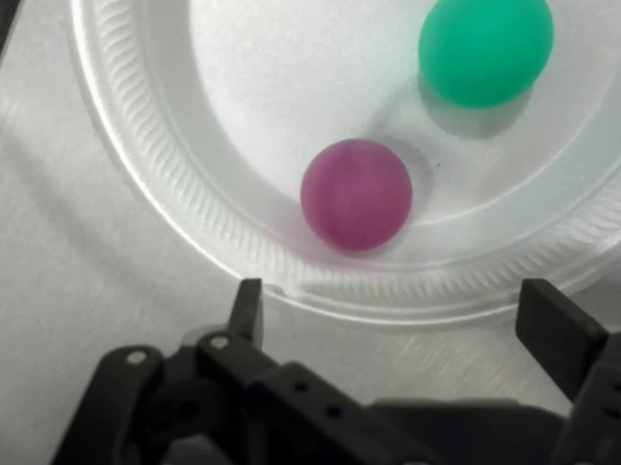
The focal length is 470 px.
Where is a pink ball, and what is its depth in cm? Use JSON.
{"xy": [357, 196], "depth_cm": 16.2}
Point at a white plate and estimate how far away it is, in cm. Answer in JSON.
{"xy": [184, 161], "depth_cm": 18.2}
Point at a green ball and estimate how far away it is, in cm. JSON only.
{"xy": [486, 49], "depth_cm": 14.3}
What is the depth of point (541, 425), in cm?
9.0
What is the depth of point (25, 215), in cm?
21.1
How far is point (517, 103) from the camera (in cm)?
17.6
